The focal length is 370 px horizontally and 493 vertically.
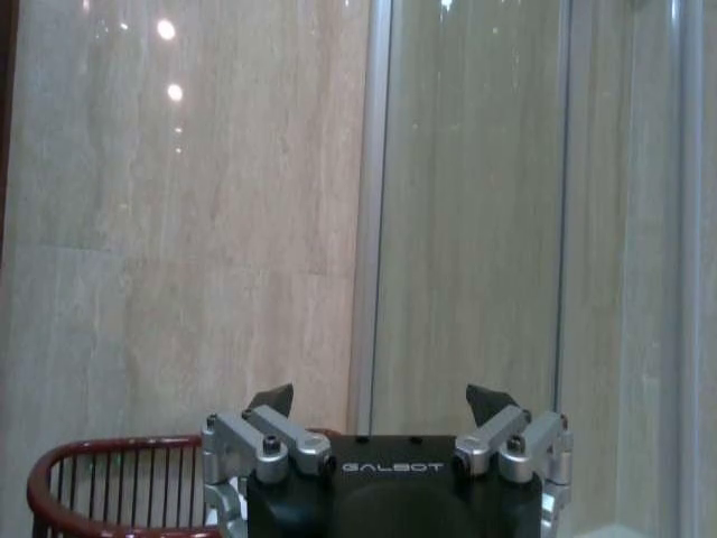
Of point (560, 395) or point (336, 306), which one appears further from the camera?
point (560, 395)

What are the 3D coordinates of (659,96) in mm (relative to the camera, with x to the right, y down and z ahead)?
(761, -350, 931)

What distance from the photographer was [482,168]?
29.83 inches

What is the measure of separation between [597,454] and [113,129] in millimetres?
1127

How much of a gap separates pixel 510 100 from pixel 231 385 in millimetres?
707

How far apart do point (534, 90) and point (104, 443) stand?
94.5cm

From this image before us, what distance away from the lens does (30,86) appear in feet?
1.50

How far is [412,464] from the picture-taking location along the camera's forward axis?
0.421ft

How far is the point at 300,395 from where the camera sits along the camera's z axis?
0.60 m

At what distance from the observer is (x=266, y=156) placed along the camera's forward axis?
57.8cm

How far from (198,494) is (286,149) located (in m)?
0.41

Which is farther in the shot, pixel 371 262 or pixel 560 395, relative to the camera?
pixel 560 395

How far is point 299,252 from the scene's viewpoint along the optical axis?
600 mm

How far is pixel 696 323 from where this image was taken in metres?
0.83

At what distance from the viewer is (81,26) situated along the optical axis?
0.48 meters

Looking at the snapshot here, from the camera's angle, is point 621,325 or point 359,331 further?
point 621,325

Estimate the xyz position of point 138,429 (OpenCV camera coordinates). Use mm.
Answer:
(-311, 157, 505)

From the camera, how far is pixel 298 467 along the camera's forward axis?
0.13 metres

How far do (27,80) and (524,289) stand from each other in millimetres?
884

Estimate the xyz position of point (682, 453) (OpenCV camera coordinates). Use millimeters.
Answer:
(731, 298, 833)

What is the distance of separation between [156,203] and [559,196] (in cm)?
83.6
